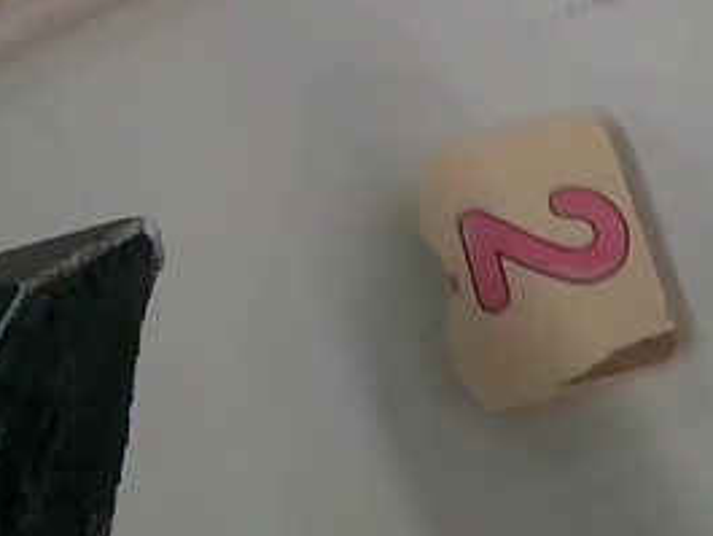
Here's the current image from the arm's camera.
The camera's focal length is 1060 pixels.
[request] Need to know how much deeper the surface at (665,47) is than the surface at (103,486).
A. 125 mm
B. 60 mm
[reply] B
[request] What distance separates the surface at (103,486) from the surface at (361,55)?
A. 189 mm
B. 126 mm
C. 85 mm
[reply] C
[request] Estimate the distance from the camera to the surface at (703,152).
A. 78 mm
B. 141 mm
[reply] B
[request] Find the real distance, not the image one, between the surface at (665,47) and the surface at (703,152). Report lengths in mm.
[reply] 17 mm
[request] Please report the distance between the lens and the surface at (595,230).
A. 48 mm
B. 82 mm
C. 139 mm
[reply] C
